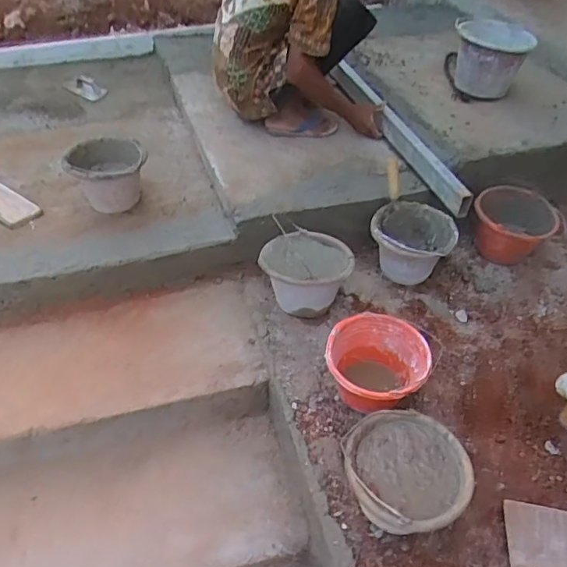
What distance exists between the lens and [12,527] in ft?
4.121

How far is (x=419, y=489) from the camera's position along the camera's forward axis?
3.245 feet

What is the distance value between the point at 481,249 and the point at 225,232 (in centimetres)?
79.4

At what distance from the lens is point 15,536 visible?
1238 mm

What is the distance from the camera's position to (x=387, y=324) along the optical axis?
130.7cm

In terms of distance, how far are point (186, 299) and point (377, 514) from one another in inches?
36.59

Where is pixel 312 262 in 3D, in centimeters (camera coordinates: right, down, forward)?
(8.1, -5.6, 144.6)

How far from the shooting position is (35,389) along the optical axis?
1.386m

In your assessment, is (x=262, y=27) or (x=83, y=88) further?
(x=83, y=88)

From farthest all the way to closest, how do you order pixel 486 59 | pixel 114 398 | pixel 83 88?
pixel 83 88, pixel 486 59, pixel 114 398

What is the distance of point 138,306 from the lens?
5.365 ft

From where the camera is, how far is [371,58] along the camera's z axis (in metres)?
2.320

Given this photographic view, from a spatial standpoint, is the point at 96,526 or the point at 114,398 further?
the point at 114,398

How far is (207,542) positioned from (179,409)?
0.347 metres

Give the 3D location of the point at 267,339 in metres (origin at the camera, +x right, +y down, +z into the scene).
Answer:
(-0.046, 0.162, 1.470)

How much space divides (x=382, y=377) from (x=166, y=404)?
1.900ft

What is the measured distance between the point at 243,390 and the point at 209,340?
0.652ft

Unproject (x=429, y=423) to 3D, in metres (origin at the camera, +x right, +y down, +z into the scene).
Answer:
(0.316, 0.303, 1.096)

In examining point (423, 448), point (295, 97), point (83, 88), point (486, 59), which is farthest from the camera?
point (83, 88)

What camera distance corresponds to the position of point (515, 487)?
1128 mm

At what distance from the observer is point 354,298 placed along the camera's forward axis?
5.156 ft

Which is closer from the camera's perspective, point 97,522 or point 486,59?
point 97,522

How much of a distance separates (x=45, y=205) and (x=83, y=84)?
108.9 centimetres
